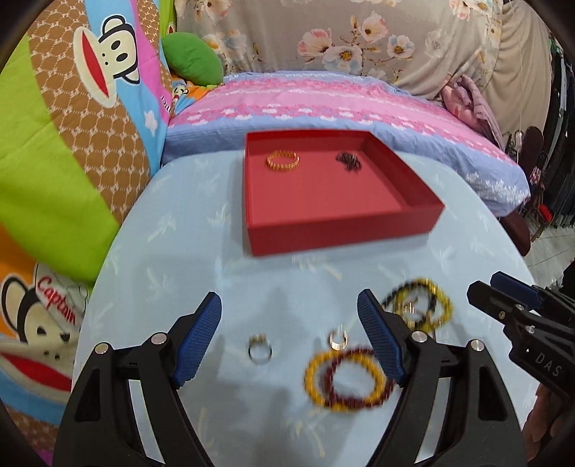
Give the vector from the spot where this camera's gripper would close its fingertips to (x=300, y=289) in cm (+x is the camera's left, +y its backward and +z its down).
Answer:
(-1.2, -8.0, 1.9)

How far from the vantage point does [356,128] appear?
1.435 feet

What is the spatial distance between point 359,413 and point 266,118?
517mm

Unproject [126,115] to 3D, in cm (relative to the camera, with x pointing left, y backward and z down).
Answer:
(27.9, -26.6, -20.3)

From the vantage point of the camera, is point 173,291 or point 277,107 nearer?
point 173,291

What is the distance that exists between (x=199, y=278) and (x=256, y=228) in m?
0.084

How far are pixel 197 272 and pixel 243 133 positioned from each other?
13.05 inches

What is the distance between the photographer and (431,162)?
0.412m

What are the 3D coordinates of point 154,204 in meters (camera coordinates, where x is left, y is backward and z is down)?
(0.207, -0.297, -0.044)

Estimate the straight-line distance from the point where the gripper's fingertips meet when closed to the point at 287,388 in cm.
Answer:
9.1

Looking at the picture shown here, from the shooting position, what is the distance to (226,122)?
43.1 centimetres

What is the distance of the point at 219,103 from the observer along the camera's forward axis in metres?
0.543

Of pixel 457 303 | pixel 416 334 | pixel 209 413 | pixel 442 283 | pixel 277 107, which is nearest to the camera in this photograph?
pixel 416 334

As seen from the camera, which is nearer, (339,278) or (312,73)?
(339,278)

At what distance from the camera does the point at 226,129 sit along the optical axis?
0.426 meters

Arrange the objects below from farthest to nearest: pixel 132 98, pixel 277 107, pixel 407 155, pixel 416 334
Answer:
pixel 277 107 > pixel 407 155 > pixel 132 98 > pixel 416 334

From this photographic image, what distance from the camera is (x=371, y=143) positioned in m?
0.382

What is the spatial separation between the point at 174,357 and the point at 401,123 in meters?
0.671

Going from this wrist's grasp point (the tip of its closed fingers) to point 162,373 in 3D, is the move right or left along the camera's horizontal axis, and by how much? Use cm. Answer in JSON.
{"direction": "left", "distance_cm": 4.0}

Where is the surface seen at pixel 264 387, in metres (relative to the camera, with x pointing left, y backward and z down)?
(0.019, -0.146, 0.124)

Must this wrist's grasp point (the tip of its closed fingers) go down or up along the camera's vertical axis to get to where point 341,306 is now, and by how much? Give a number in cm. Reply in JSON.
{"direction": "down", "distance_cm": 3.5}

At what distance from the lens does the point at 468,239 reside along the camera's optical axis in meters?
0.253

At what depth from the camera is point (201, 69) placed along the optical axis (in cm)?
63.8

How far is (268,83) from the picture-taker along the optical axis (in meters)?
0.756

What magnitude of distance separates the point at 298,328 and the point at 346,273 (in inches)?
3.08

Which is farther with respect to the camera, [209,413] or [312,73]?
[312,73]

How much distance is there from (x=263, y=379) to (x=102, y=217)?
29.6cm
